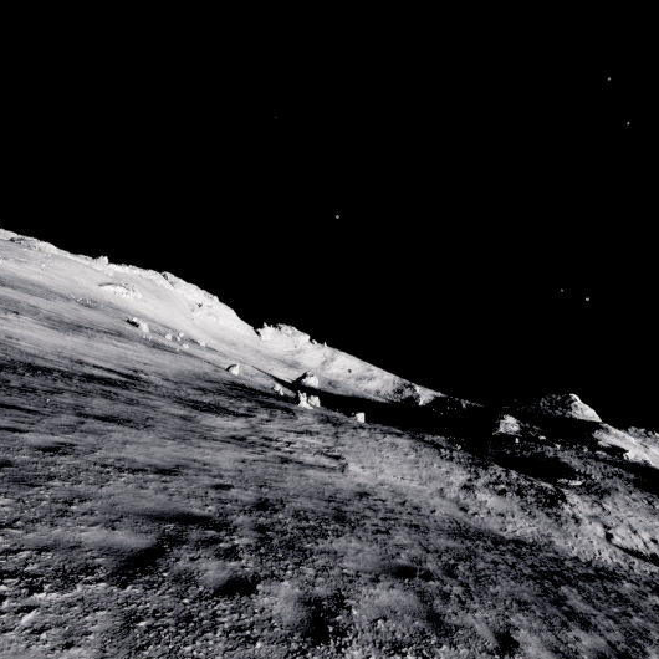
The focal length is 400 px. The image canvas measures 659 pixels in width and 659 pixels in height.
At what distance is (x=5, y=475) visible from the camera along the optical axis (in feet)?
18.2

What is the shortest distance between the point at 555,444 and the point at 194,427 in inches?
1924

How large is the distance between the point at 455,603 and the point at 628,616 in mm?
6251

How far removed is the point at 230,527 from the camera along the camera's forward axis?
6515mm

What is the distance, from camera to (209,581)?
4603 millimetres

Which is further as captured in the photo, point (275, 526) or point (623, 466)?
point (623, 466)

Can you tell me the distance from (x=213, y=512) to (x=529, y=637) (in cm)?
550

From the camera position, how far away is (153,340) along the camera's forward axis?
52987 millimetres

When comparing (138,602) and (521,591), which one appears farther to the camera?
(521,591)

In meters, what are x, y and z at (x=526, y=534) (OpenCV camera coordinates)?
(8.53, 8.92, 16.91)

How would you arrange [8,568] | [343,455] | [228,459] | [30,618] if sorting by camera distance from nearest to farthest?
[30,618] → [8,568] → [228,459] → [343,455]

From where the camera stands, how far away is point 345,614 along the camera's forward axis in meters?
4.89

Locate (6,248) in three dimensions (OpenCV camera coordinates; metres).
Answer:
(-64.64, -16.00, 80.82)

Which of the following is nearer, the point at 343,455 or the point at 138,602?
the point at 138,602

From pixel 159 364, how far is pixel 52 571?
29947 mm

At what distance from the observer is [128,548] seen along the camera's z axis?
471 cm

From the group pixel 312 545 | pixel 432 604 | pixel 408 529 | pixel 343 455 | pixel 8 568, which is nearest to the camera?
pixel 8 568

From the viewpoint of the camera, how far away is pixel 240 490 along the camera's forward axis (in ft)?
29.3

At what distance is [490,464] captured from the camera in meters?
29.6

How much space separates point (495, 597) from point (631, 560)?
55.6 ft

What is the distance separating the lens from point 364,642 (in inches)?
174

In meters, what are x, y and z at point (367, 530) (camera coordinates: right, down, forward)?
(0.90, 4.77, 9.26)

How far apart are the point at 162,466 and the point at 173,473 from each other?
348 millimetres
